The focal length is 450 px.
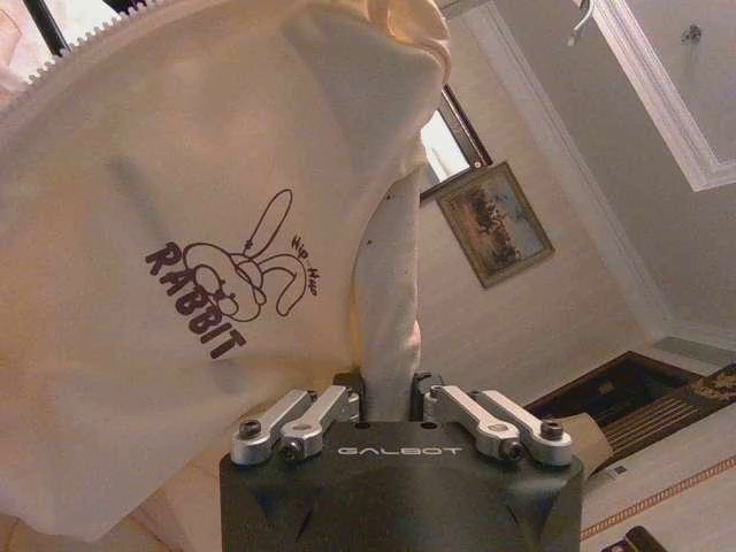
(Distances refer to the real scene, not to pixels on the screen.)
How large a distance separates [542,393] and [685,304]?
47.84 inches

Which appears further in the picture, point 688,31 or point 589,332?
point 589,332

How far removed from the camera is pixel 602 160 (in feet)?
10.649

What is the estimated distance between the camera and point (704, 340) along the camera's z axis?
3.044m

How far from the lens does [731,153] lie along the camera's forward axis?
2.306 m

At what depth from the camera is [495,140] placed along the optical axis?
3.554 m

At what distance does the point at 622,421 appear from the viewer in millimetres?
2606

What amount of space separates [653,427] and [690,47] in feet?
6.459

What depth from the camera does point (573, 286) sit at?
3.548 m

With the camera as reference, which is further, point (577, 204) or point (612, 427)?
point (577, 204)

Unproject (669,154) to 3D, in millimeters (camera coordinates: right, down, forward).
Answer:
(1767, -714, 2556)

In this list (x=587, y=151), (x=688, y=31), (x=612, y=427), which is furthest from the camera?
(x=587, y=151)

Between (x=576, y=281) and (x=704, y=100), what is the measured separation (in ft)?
5.140

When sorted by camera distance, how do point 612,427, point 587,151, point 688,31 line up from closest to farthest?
point 688,31
point 612,427
point 587,151

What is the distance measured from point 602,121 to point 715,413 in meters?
1.902

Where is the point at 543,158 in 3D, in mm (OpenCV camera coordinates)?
(1430, -954, 3534)

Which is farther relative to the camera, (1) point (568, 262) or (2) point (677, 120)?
(1) point (568, 262)

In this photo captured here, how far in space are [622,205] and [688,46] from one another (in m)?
1.272

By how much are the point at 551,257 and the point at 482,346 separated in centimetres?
89.6

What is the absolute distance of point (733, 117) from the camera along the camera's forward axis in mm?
2193

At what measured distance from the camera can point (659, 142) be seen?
8.486ft

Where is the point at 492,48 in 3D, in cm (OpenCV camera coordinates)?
(103.3, -181.9, 353.0)

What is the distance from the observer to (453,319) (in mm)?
3616
